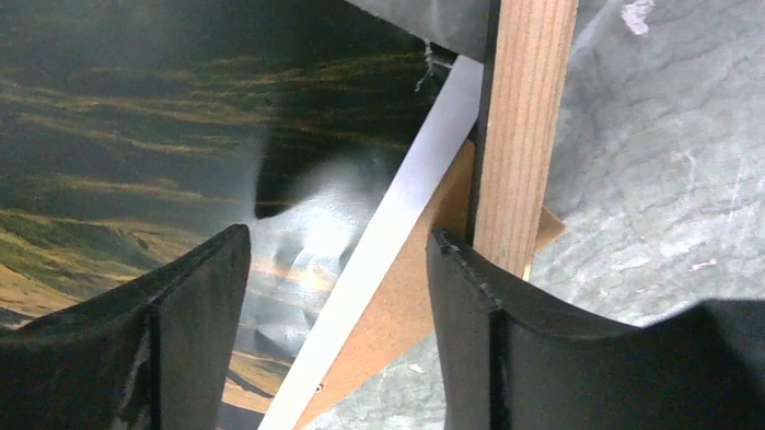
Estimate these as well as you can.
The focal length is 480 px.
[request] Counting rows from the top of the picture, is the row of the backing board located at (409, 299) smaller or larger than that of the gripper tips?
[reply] larger
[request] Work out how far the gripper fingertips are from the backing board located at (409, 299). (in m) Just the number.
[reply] 0.037
